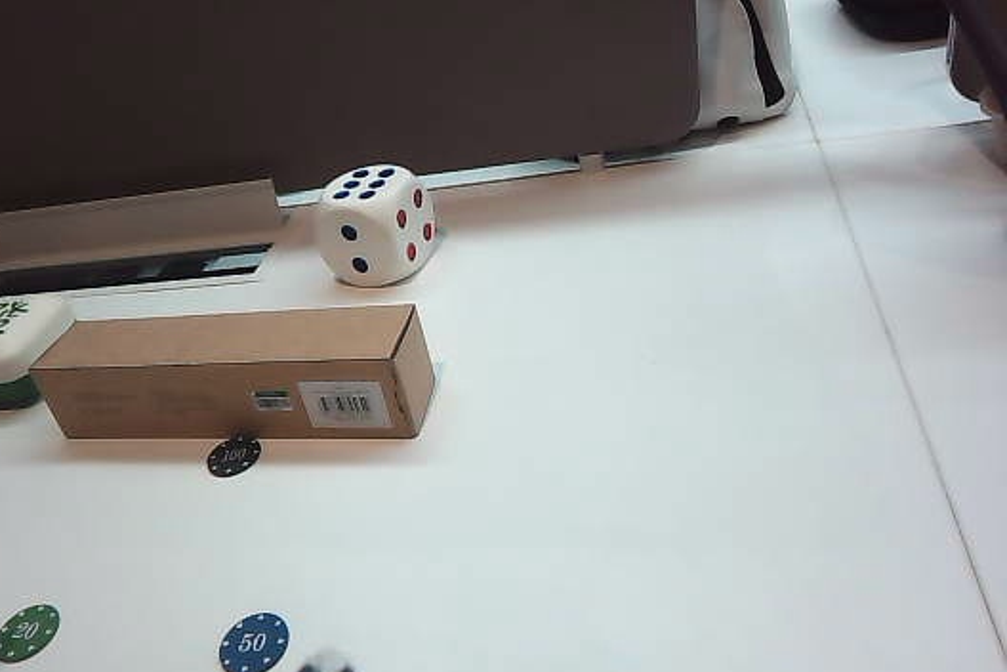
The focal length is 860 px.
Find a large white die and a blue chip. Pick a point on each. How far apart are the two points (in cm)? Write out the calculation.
Large white die: at (374, 224), depth ≈ 72.2 cm
Blue chip: at (254, 646), depth ≈ 47.1 cm
Difference across the image ≈ 26.6 cm
Depth difference = 72.2 - 47.1 = 25.1 cm
Distance = √(difference across the image² + depth difference²) = √(26.6² + 25.1²) = 36.6 cm
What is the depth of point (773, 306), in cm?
61.2
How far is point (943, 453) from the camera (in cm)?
47.2
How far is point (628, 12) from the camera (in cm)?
74.4
